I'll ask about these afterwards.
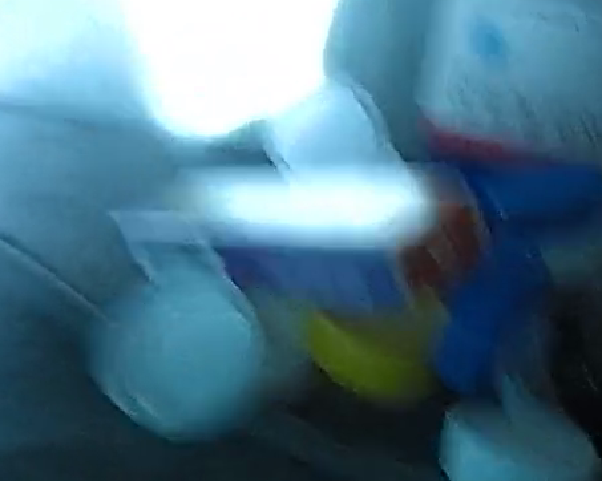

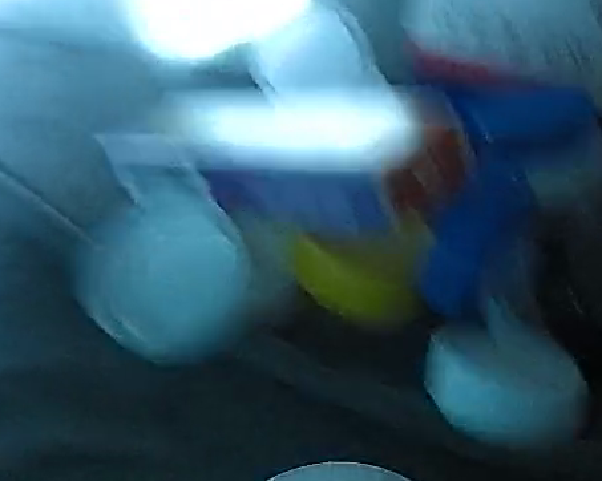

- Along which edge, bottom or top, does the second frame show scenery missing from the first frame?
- Bottom.
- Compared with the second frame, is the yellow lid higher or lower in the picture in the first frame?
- Lower.
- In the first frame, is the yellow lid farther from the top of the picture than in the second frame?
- Yes.
